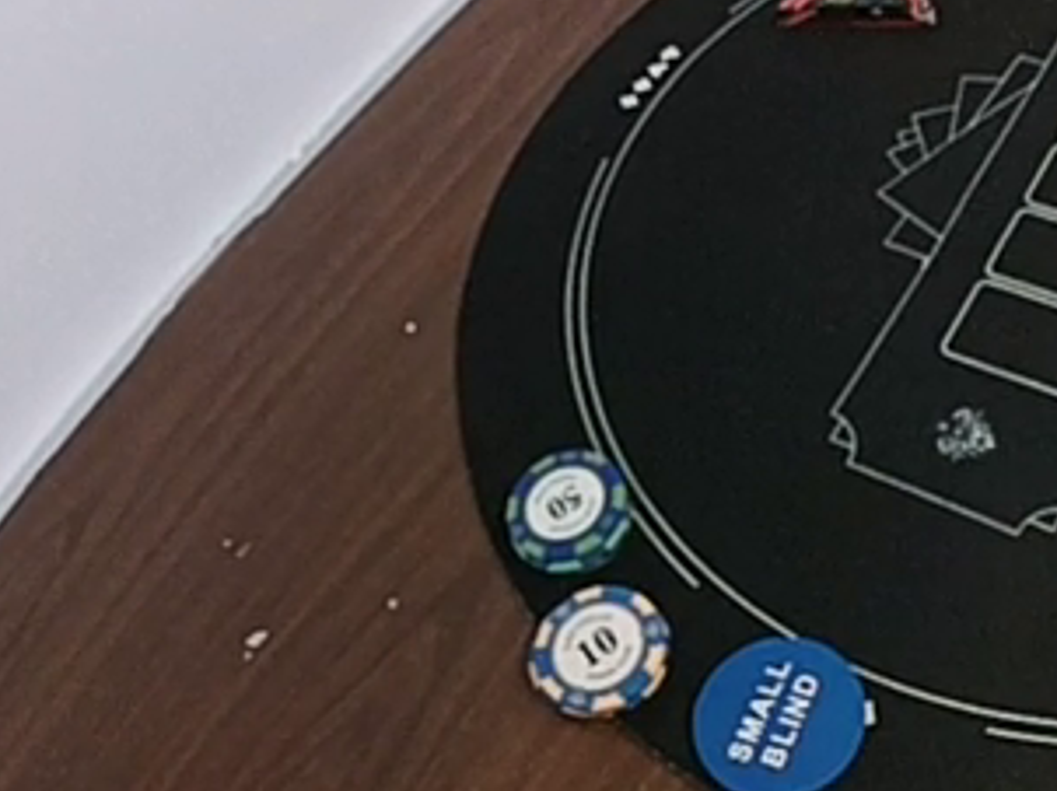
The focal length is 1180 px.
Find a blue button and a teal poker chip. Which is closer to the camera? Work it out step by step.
Blue button: at (782, 701), depth ≈ 31.8 cm
Teal poker chip: at (572, 498), depth ≈ 37.5 cm
Compare the depths: 31.8 < 37.5
Closer to the camera: blue button
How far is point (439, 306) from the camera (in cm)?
46.6
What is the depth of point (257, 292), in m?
0.518
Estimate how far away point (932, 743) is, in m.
0.299
